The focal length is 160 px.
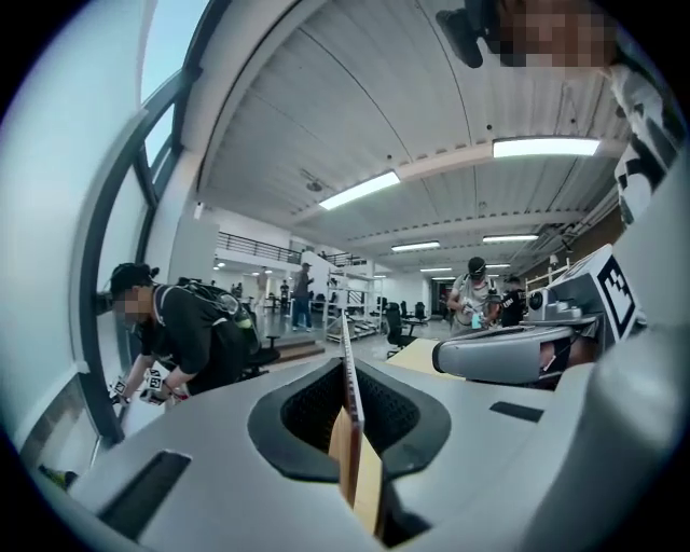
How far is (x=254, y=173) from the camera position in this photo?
1.933 meters

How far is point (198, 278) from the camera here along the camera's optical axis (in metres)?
1.247

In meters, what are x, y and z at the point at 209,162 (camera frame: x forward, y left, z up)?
(1.445, 1.696, 1.493)

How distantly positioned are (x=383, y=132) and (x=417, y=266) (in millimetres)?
4506

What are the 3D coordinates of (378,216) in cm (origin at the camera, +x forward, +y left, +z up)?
(312.2, -71.1, 128.5)

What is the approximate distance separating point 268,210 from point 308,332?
9.258 ft

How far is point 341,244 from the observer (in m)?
4.473

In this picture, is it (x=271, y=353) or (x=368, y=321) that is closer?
(x=271, y=353)

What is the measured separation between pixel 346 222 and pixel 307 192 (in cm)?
123.9

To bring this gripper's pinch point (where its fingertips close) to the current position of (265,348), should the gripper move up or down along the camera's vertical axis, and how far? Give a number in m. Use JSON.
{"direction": "down", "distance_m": 0.844}

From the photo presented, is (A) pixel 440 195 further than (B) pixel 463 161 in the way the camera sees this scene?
Yes

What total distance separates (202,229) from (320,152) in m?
1.548

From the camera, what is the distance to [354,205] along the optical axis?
2.799m

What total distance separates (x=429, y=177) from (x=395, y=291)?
414.7cm

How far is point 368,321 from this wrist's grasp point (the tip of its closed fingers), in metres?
5.044

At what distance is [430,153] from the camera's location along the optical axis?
1464 millimetres

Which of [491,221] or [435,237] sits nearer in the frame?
[491,221]

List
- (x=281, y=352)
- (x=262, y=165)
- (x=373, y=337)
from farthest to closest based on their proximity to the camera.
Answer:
(x=373, y=337)
(x=281, y=352)
(x=262, y=165)

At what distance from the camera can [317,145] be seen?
1518mm

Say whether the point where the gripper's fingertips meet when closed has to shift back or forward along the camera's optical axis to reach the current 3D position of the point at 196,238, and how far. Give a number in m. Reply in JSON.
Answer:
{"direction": "forward", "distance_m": 1.116}

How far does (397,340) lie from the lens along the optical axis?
2.860 m

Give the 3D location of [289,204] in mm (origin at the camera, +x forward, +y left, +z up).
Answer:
(2820, 1016, 1420)

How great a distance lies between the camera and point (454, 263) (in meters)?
4.737

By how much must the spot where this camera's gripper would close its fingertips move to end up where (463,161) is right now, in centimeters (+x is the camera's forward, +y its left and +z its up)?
(116.3, -125.9, 131.5)

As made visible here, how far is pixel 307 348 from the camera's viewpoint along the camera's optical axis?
10.071 feet

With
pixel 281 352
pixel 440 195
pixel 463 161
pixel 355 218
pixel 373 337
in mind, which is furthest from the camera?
pixel 373 337

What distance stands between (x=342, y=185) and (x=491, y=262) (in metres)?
5.427
